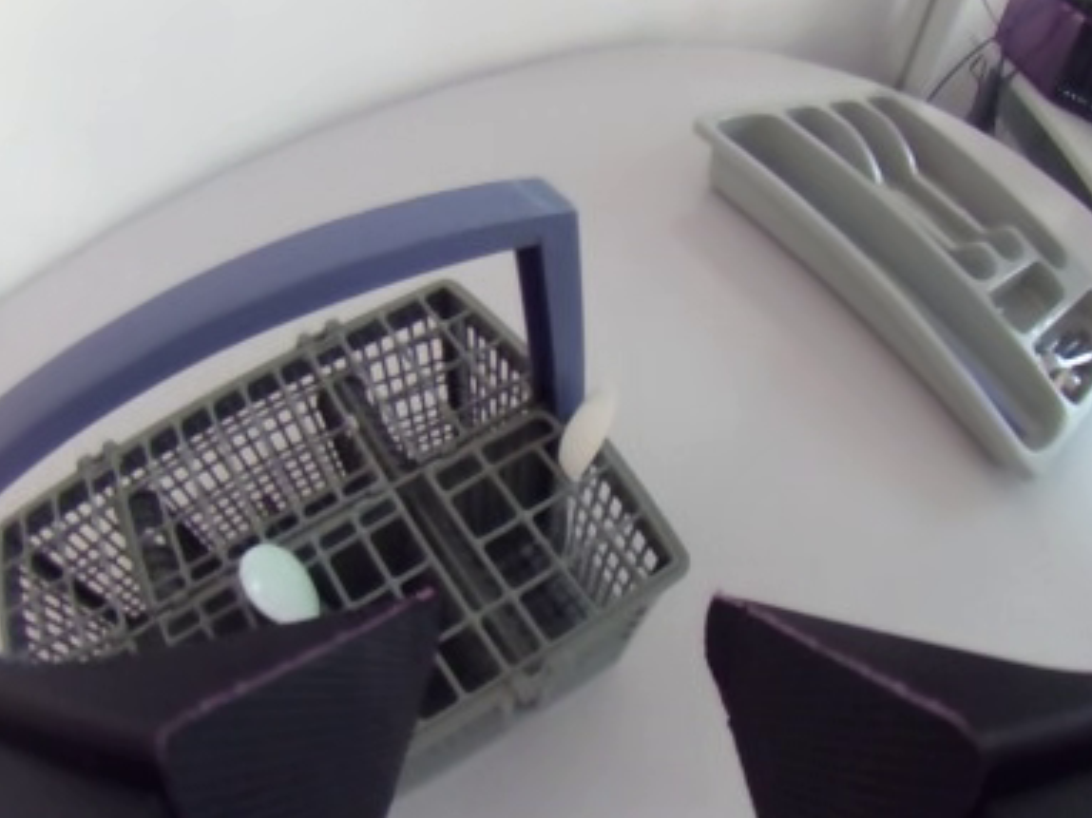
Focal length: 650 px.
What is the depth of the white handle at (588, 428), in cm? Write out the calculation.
Real size ≈ 2.8 cm
Opposite edges: (565, 475), (606, 393)
Size in the image = √((606 - 565)² + (475 - 393)²) = 92 px
Depth = focal length · real size / size in the image = 650 · 2.8 / 92 = 19.8 cm
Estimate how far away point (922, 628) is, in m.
0.305
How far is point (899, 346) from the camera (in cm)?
39.6
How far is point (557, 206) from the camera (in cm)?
14.1
